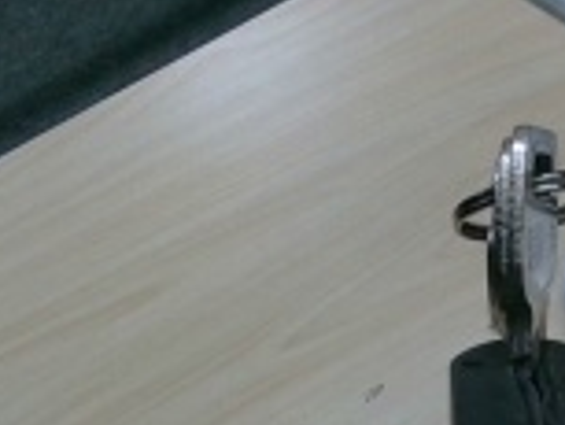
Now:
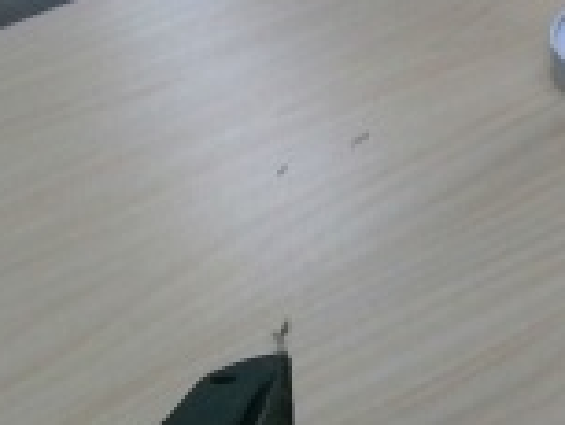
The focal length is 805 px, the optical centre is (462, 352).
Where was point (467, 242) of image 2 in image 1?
out of view
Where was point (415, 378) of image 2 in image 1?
out of view
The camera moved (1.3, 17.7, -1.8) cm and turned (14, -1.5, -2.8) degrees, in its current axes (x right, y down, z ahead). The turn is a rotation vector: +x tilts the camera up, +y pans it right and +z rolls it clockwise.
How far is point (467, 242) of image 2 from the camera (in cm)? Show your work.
Match in image 1: out of view, so can't triangulate
Depth ≈ 28.0 cm
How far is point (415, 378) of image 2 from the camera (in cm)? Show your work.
Match in image 1: out of view, so can't triangulate
Depth ≈ 24.9 cm
